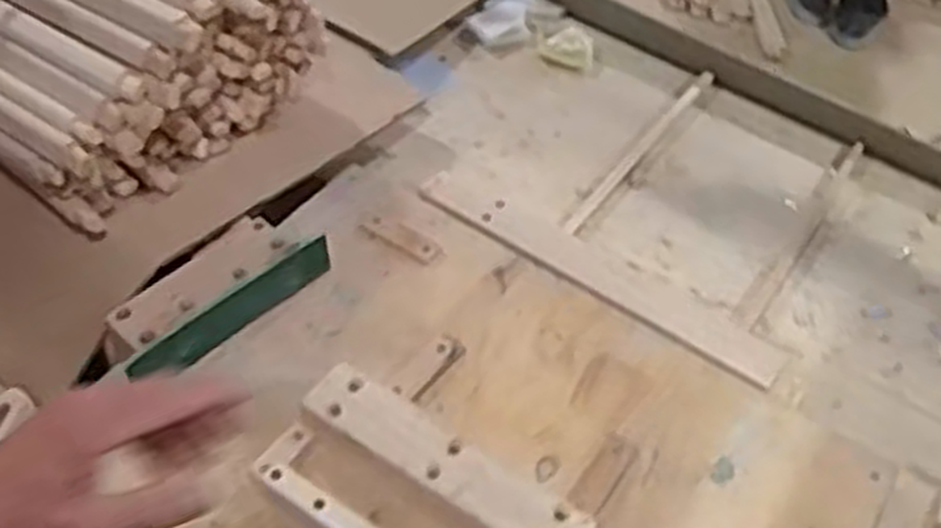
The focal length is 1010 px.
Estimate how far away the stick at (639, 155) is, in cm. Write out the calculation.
Edges: (711, 72), (565, 231)
Actual size ≈ 24.8 cm
Size in the image = √((711 - 565)² + (231 - 72)²) = 216 px
Distance from the camera = focal length × actual size / size in the image = 1010 × 24.8 / 216 = 116.0 cm
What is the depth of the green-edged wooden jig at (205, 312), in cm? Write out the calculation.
Edges: (121, 368), (323, 235)
Actual size ≈ 21.7 cm
Size in the image = √((323 - 121)² + (368 - 235)²) = 242 px
Distance from the camera = focal length × actual size / size in the image = 1010 × 21.7 / 242 = 90.6 cm
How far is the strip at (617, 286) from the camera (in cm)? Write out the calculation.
Edges: (433, 176), (775, 374)
Actual size ≈ 39.9 cm
Size in the image = √((775 - 433)² + (374 - 176)²) = 395 px
Distance from the camera = focal length × actual size / size in the image = 1010 × 39.9 / 395 = 102.0 cm
